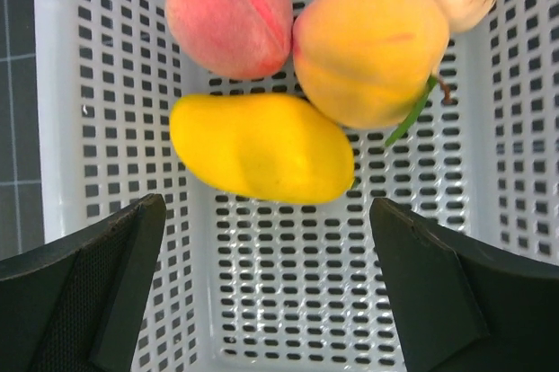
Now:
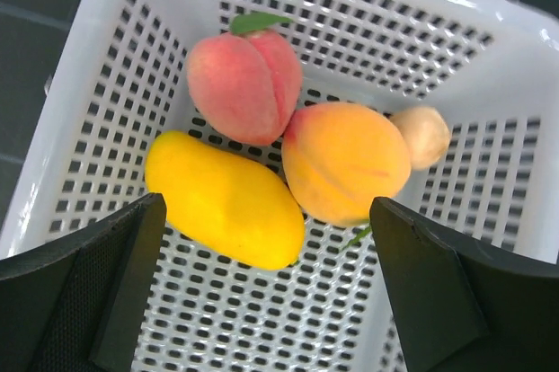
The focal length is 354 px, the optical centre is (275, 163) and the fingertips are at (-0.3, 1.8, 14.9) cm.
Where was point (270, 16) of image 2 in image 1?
out of view
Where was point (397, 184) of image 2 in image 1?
[431, 45]
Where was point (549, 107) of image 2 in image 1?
out of view
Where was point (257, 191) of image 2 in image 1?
[277, 120]
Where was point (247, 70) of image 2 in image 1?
out of view
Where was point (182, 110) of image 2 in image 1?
[195, 76]
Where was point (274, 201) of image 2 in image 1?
[299, 124]
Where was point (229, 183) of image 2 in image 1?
[247, 128]
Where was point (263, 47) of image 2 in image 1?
out of view
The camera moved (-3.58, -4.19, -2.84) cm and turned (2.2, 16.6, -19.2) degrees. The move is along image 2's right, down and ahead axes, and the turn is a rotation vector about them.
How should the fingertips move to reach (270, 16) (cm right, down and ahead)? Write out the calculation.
Match in image 1: out of view, so can't triangulate
Depth ≈ 21.7 cm
Right of the camera = (x - centre x) * depth / focal length = (270 - 275) * 21.7 / 354 = -0.3 cm
Down from the camera = (y - centre y) * depth / focal length = (16 - 163) * 21.7 / 354 = -9.0 cm
From the fingertips = (right, down, depth) - fingertips = (-0.3, -9.0, 21.7) - (-0.3, 1.8, 14.9) = (0.0, -10.8, 6.8) cm
Would the fingertips close on that exact spot? no
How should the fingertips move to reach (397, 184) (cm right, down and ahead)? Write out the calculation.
Match in image 1: (431, 45)
Lens distortion: small
With the camera's turn undone = (431, 45) rotated by (-2.2, -16.6, 19.2) degrees = (345, 105)
Shift in y = 105 - 184 = -79 px
Pixels from centre = 105 - 163 = -58 px
Depth = (focal length * move down - pixels from centre * move ahead) / shift = (354 * (-4.19) - (-58) * (-2.84)) / (-79) = (-1483.26 - 164.72) / (-79) = -1647.98 / (-79) = 20.9 cm
Right of the camera = (x - centre x) * depth / focal length = (397 - 275) * 20.9 / 354 = 7.2 cm
Down from the camera = (y - centre y) * depth / focal length = (184 - 163) * 20.9 / 354 = 1.2 cm
From the fingertips = (right, down, depth) - fingertips = (7.2, 1.2, 20.9) - (-0.3, 1.8, 14.9) = (7.5, -0.6, 6.0) cm
Would the fingertips close on that exact spot? no
